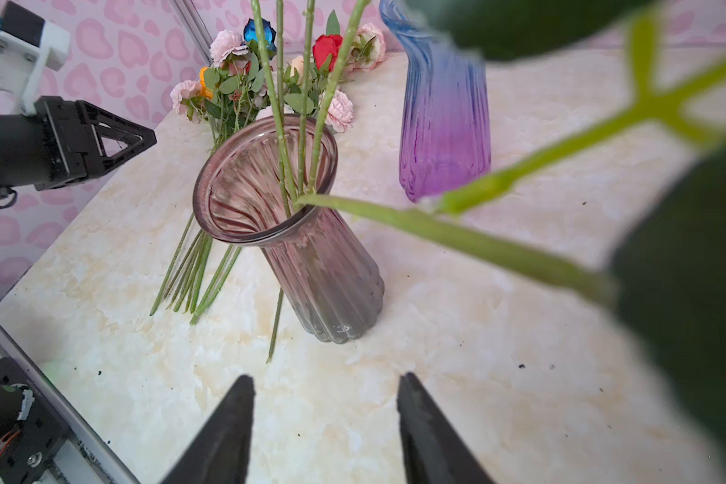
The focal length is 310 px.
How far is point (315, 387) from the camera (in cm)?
31.5
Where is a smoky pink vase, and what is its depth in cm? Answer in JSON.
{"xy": [327, 273], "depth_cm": 23.9}
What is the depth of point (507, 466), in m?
0.242
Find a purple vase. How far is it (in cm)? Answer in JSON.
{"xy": [445, 119], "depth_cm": 28.1}
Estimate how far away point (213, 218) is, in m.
0.191
